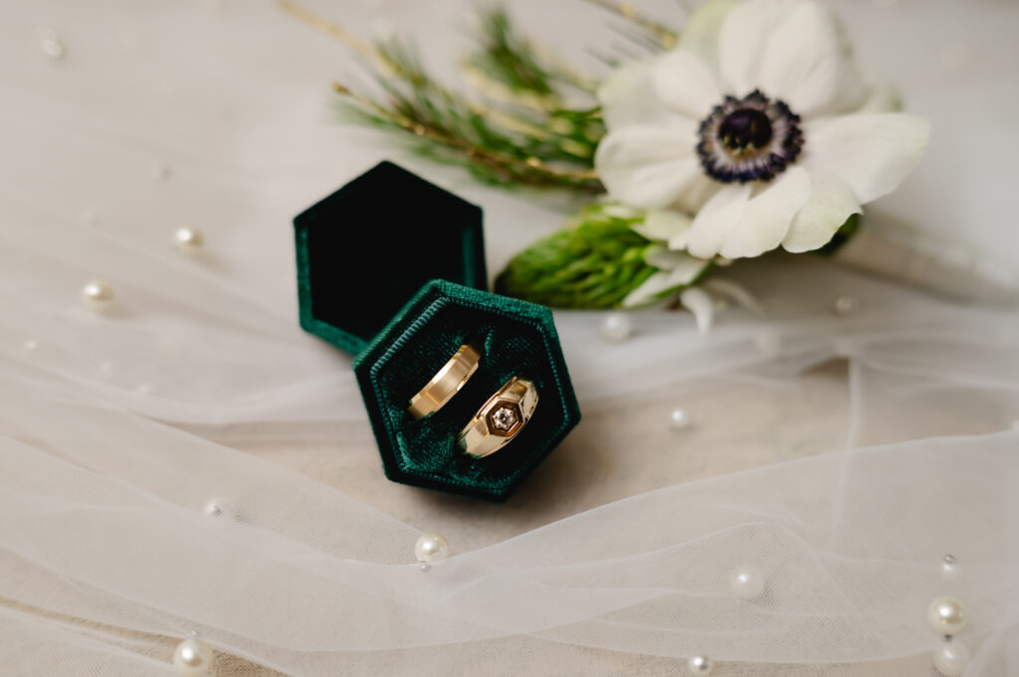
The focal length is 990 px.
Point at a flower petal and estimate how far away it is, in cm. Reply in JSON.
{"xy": [867, 150], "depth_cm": 22.5}
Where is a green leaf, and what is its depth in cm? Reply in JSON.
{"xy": [581, 263], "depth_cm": 25.5}
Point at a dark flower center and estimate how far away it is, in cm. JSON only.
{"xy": [749, 139], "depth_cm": 23.4}
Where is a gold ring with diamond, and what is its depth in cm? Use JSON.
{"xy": [500, 419], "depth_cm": 21.4}
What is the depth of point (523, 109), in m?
0.30
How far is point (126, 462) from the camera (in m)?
0.23
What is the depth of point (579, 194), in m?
0.29
